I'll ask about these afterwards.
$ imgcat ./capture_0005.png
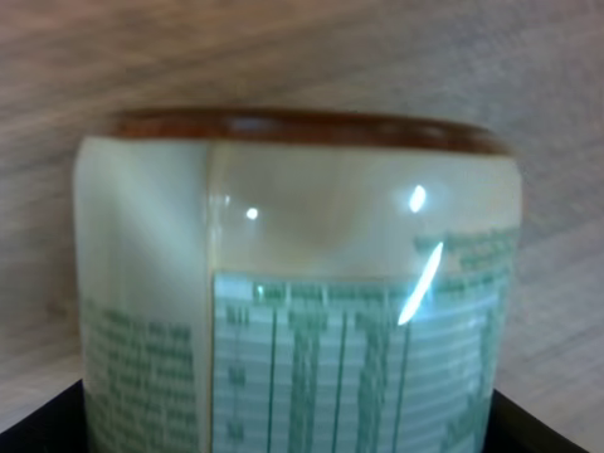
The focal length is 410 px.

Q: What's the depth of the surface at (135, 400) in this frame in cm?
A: about 5.9 cm
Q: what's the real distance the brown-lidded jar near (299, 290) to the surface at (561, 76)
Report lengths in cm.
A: about 11.7 cm
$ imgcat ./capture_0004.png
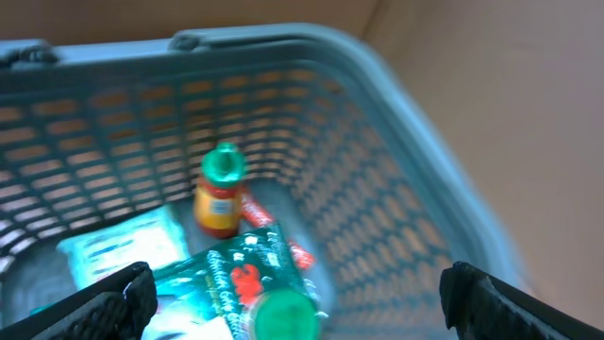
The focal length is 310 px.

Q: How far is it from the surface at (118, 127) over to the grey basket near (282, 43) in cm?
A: about 16.5 cm
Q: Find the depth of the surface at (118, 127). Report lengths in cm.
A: about 27.3 cm
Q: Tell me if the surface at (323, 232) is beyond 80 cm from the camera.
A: no
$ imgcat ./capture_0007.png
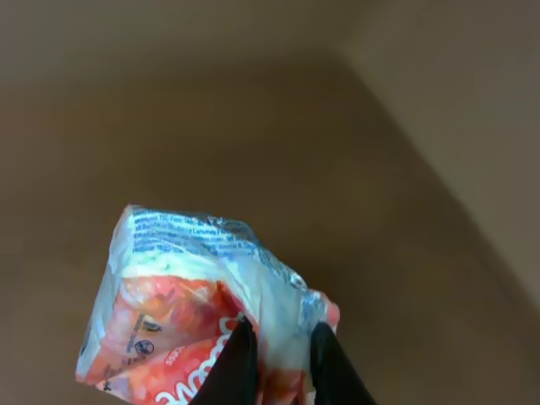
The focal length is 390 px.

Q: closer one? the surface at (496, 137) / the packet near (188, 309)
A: the packet near (188, 309)
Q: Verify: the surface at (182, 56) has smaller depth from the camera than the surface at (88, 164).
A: no
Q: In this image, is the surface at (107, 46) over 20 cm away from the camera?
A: yes
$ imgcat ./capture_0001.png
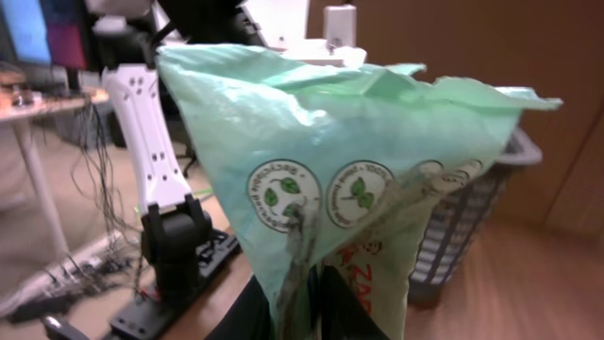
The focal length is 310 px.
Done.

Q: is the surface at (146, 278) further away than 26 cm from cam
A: yes
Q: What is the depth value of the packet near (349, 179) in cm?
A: about 6.7 cm
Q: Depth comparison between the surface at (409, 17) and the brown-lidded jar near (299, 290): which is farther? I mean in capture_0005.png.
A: the surface at (409, 17)
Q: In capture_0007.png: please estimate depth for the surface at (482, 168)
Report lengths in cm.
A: about 41.5 cm
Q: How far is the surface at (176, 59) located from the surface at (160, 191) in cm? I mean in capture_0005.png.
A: about 4.8 cm
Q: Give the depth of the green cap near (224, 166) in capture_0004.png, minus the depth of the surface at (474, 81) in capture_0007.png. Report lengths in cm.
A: -6.1 cm
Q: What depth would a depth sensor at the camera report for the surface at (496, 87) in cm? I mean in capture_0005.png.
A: about 11.9 cm
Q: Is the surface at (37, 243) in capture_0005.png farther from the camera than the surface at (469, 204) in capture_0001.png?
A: no
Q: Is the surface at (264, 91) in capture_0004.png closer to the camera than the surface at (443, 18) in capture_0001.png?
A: yes
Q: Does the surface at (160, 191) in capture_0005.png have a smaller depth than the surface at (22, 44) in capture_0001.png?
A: yes
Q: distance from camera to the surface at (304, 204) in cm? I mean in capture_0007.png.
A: about 34.4 cm
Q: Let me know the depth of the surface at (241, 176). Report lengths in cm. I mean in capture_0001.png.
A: about 6.6 cm
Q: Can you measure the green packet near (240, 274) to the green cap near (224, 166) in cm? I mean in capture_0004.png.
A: about 14.8 cm
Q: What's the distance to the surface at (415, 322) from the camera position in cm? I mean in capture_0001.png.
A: about 47.5 cm
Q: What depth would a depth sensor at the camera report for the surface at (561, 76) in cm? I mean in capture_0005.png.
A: about 12.5 cm
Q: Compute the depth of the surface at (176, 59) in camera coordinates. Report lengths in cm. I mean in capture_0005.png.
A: about 9.3 cm
